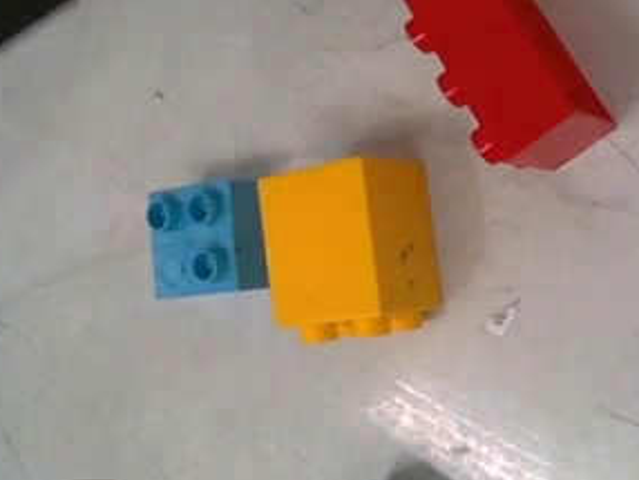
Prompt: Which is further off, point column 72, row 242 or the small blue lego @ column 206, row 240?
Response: That's point column 72, row 242.

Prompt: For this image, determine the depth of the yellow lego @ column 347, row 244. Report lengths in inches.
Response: Its depth is about 8.3in.

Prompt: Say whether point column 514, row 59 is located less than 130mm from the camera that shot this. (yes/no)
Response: no

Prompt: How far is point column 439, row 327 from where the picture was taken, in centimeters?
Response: Around 23.1cm.

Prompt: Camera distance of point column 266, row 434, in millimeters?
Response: Somewhere near 265mm.

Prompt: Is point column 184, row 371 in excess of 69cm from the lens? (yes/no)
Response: no

